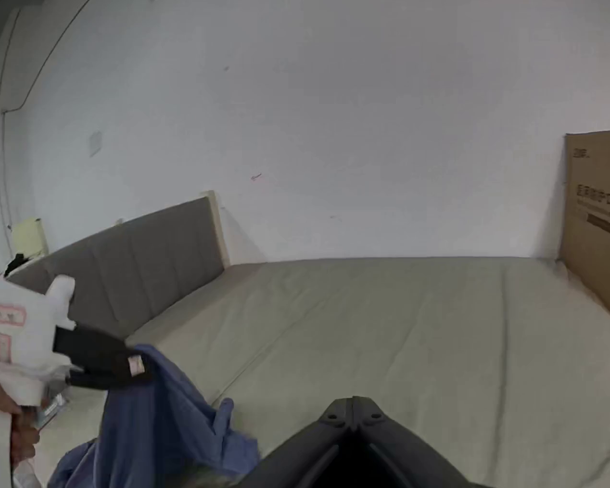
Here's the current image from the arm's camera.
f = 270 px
- At what distance from the camera does point x=469, y=467 appear (mm)? Number only.
= 217
- Check: point x=215, y=284 nearer than 660 mm to camera? Return a boolean.
= False
- Q: distance between point x=288, y=265 and point x=173, y=263 (mm)? Number only.
= 476
- the depth at point x=487, y=314 (mm)? Number only.
= 531
- distance camera point x=426, y=159
(Unit: mm) Number only.
= 893
- Quick one: depth of point x=173, y=263 (mm)? Number only.
= 1021
